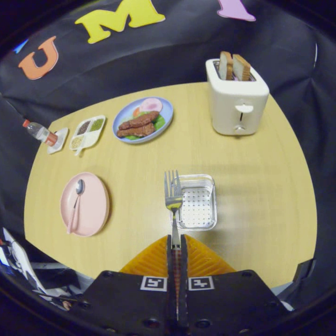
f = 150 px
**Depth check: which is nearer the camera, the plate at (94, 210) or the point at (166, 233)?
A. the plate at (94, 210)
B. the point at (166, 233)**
B.

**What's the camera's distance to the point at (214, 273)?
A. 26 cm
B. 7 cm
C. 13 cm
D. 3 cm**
B.

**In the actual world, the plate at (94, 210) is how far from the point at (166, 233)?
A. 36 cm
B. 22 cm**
B.

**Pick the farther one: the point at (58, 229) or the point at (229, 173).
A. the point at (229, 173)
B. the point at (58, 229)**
B.

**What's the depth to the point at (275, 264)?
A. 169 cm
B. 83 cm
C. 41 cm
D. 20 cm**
D.

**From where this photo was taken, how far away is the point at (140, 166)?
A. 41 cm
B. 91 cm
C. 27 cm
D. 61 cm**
A.

